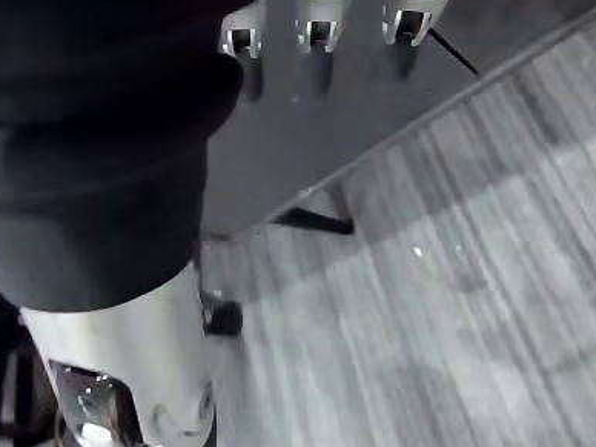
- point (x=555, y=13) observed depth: 13.7 in.
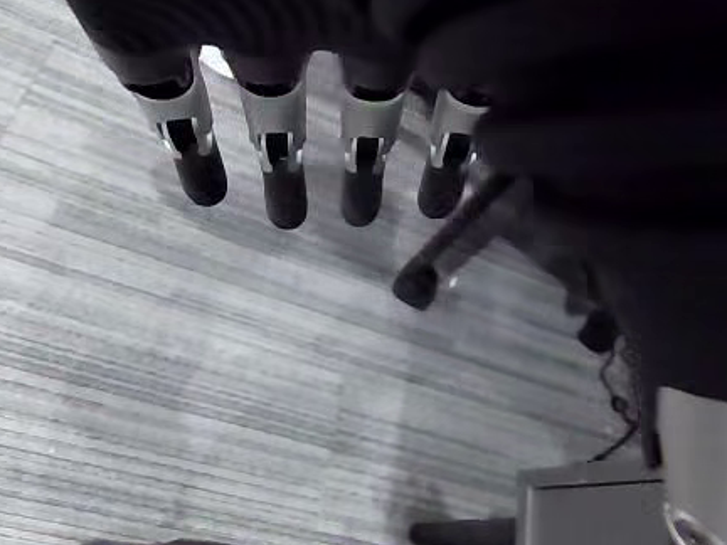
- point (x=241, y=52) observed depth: 2.8 in.
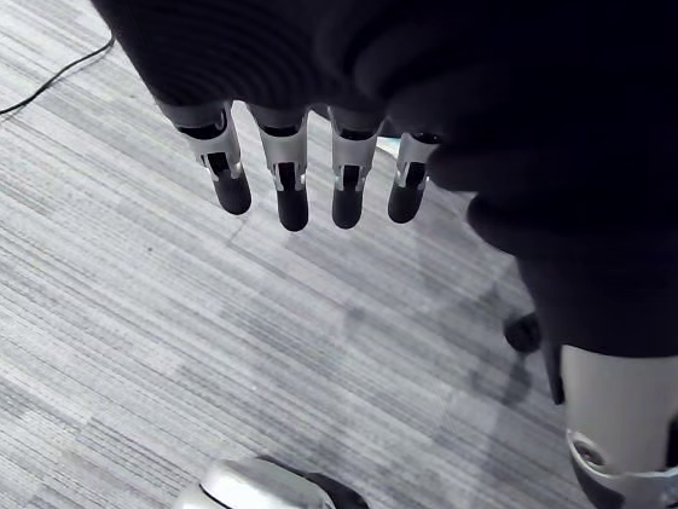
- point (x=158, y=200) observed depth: 26.9 in.
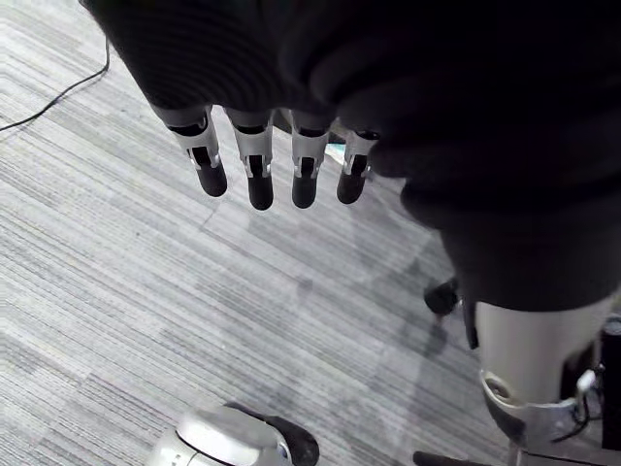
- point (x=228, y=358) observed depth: 22.0 in.
